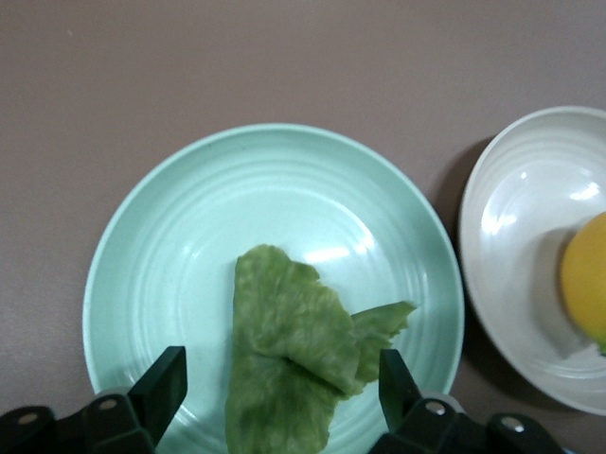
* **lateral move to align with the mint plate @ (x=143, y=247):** left: 7.7 cm
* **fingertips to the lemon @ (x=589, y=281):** right: 17.4 cm, then up: 2.9 cm, then forward: 4.8 cm
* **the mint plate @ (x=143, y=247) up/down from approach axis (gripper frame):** up: 5.1 cm
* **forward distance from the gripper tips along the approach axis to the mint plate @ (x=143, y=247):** 3.6 cm
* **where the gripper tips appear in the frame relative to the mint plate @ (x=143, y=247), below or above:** below
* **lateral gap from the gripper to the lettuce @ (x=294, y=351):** right: 0.4 cm
